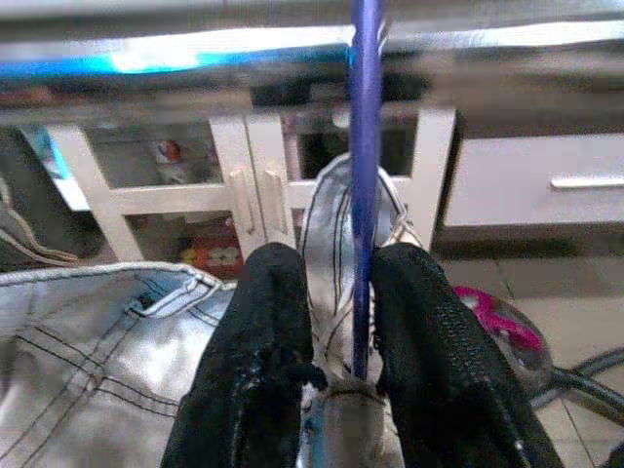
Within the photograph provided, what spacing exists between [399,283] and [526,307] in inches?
40.19

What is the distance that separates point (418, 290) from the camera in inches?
2.88

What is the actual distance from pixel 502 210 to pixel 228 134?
0.51 meters

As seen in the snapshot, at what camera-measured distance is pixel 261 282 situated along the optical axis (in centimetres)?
7.6

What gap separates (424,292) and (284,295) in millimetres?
26

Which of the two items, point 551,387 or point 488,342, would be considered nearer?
point 488,342

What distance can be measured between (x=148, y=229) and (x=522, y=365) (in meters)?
0.85

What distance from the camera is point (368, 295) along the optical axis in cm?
9.7

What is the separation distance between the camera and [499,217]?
0.71m

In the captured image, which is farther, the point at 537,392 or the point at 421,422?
the point at 537,392

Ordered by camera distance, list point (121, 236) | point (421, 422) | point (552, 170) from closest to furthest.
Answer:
point (421, 422), point (552, 170), point (121, 236)

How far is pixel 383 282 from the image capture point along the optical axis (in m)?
0.09

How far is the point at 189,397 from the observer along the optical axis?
2.51 inches

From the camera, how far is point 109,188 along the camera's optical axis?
2.627 feet

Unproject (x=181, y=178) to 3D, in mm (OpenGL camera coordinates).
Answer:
(-269, 107, -821)

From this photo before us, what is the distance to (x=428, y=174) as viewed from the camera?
0.65 metres

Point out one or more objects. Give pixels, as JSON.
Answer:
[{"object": "purple hanger", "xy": [366, 146]}, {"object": "rail", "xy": [196, 19]}]

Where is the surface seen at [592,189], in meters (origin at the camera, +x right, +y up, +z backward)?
(0.475, 0.068, -0.658)
